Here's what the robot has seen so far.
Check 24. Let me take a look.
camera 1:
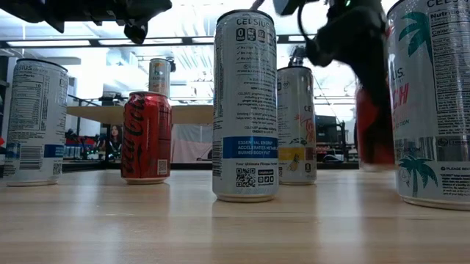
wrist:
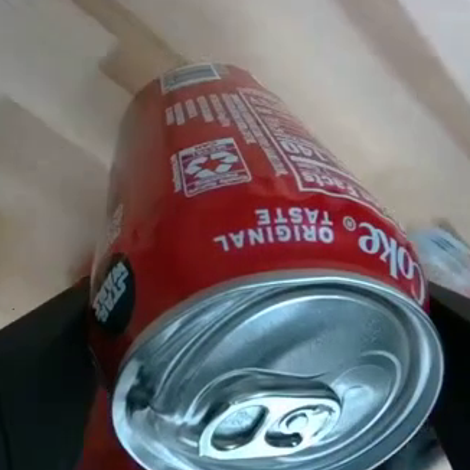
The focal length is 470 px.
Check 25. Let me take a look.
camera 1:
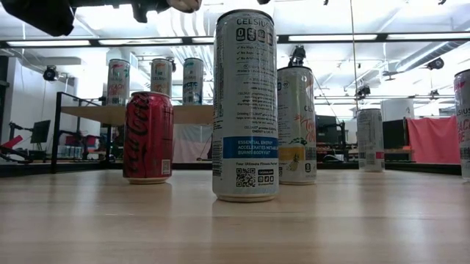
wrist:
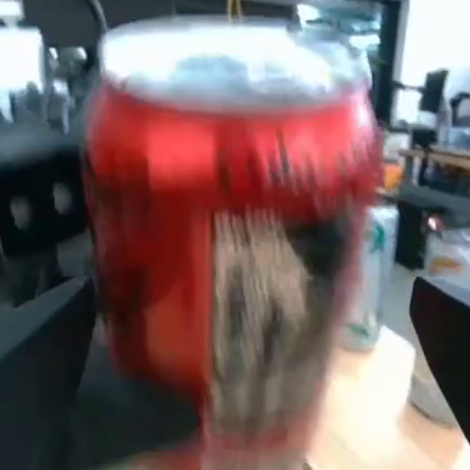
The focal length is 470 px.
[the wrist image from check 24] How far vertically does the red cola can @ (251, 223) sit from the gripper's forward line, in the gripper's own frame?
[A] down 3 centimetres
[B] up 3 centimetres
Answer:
B
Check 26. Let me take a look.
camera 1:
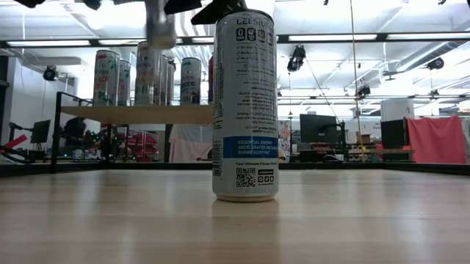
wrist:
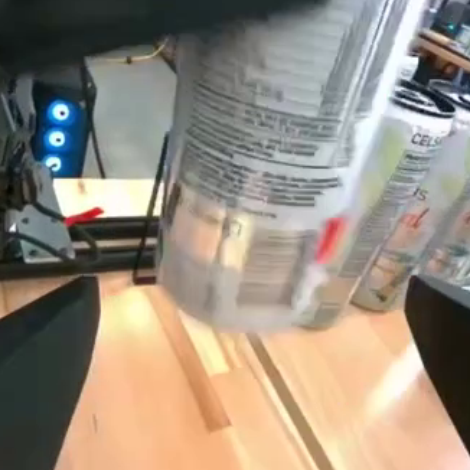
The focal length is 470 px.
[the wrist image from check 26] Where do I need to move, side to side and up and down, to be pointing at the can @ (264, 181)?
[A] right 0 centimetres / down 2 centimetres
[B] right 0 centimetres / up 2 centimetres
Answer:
B
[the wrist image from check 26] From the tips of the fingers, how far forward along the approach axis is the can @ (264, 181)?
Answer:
2 centimetres
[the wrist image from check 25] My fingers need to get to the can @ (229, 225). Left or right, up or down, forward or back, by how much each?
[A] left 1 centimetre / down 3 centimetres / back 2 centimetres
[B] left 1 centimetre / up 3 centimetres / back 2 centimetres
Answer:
B
